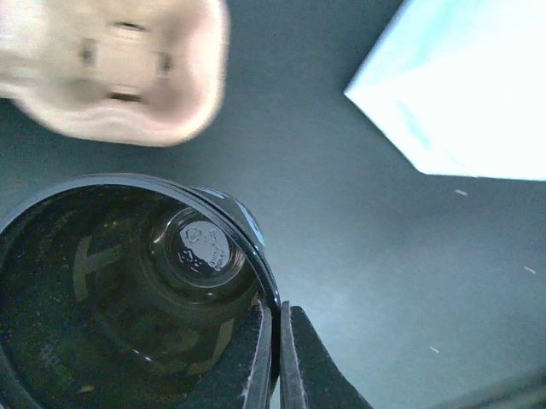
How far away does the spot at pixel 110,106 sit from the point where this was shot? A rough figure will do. 181 millimetres
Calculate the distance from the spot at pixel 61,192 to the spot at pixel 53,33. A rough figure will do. 135 millimetres
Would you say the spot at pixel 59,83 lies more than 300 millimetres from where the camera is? no
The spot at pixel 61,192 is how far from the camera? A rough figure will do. 87 millimetres
